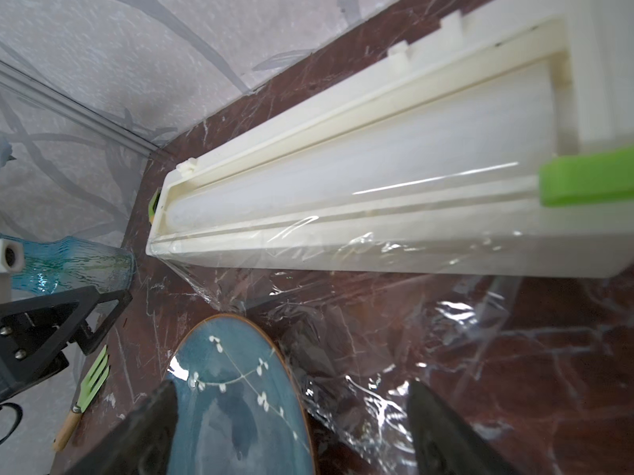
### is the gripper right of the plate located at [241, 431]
yes

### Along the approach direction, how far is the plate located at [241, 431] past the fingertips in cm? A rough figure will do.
7cm

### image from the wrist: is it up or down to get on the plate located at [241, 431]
down

